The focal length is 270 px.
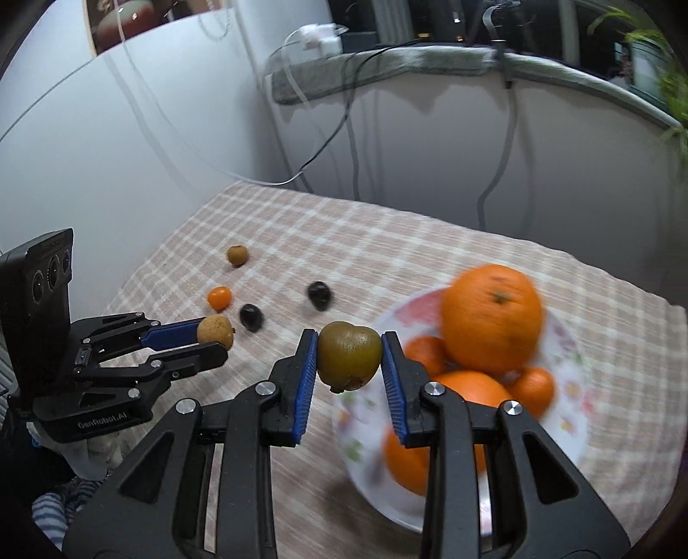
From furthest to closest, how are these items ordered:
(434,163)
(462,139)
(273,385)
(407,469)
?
(434,163)
(462,139)
(407,469)
(273,385)

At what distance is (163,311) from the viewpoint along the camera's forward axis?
0.280m

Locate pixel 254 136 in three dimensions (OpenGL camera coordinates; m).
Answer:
(-0.204, 0.299, -0.508)

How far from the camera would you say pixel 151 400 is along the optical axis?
0.099 m

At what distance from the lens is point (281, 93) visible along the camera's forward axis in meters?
0.434

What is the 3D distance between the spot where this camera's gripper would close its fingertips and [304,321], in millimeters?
116

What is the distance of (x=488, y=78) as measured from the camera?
243mm

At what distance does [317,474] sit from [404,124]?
460 mm

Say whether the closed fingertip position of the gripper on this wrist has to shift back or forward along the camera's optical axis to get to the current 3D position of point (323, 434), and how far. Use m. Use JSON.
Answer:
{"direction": "forward", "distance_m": 0.034}

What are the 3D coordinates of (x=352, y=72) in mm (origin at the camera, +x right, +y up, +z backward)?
(10, 321, -339)

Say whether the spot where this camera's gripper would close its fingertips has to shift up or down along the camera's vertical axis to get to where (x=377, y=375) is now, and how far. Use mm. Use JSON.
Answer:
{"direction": "down", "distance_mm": 34}

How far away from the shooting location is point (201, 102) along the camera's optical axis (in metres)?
0.374

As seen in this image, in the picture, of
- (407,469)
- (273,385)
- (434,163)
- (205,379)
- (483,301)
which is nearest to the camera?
(273,385)

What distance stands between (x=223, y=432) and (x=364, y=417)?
107 millimetres

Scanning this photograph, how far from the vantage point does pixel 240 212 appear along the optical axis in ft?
1.318

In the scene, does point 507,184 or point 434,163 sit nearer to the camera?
point 507,184

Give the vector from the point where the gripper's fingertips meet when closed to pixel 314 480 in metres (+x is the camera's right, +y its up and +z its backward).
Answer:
(-0.023, -0.107, -0.010)

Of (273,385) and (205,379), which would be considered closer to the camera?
(273,385)

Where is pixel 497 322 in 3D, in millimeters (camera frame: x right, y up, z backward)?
(80, -27, -122)

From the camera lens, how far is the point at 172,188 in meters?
0.401

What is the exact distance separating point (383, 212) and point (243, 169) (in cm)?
36.7

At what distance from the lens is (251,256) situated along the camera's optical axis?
1.039 ft

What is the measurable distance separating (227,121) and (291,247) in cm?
35.4

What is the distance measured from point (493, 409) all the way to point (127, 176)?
0.532 meters

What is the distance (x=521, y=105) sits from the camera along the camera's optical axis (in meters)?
0.242

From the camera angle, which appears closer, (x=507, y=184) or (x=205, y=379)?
(x=205, y=379)

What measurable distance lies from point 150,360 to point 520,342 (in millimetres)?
210
